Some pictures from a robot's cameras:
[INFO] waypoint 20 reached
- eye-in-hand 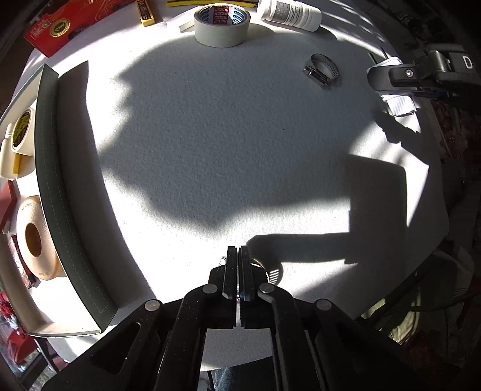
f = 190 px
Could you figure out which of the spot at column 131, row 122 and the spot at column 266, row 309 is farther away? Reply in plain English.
The more distant is the spot at column 131, row 122.
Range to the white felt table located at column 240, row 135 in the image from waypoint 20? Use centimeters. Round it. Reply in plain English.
12 centimeters, roughly.
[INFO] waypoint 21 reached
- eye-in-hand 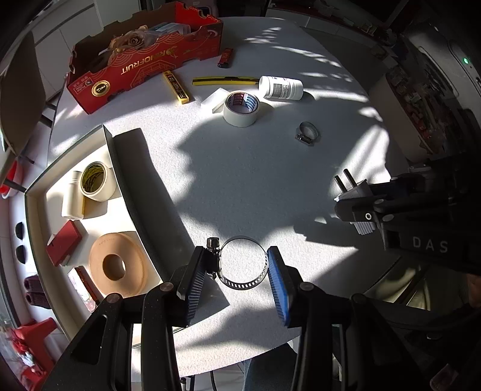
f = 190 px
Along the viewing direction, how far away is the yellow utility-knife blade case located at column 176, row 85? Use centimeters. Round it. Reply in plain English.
25 centimeters.
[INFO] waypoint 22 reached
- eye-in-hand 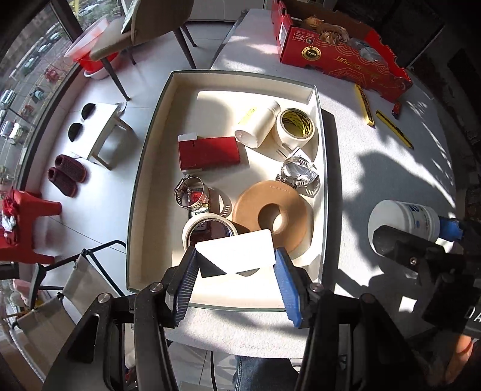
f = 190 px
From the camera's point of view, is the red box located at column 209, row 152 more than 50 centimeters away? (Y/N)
N.
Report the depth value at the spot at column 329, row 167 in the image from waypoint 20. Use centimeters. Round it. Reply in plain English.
14 centimeters.
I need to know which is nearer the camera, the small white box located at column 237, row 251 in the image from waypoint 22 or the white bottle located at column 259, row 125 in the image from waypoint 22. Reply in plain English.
The small white box, by the look of it.
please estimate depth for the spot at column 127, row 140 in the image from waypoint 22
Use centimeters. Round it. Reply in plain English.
The depth is 78 centimeters.
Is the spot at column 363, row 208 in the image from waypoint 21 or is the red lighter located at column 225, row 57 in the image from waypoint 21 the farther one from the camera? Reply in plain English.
That would be the red lighter located at column 225, row 57 in the image from waypoint 21.
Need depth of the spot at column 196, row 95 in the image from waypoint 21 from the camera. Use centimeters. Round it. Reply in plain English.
Depth: 26 centimeters.
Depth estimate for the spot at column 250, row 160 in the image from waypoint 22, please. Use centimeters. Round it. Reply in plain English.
It's roughly 22 centimeters from the lens.
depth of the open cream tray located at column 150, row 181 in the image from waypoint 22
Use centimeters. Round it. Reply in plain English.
The open cream tray located at column 150, row 181 in the image from waypoint 22 sits about 21 centimeters away.
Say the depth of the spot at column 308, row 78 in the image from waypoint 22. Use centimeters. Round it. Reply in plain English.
That's 25 centimeters.
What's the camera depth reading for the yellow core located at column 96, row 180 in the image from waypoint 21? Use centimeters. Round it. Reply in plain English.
Its depth is about 21 centimeters.
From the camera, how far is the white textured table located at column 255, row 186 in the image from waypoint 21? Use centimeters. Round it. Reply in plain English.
The camera is 24 centimeters from the white textured table located at column 255, row 186 in the image from waypoint 21.
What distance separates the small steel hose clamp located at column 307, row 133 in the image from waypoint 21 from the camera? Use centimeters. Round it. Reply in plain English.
Estimated at 27 centimeters.
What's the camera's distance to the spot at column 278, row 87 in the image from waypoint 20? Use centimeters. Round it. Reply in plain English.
13 centimeters from the camera.
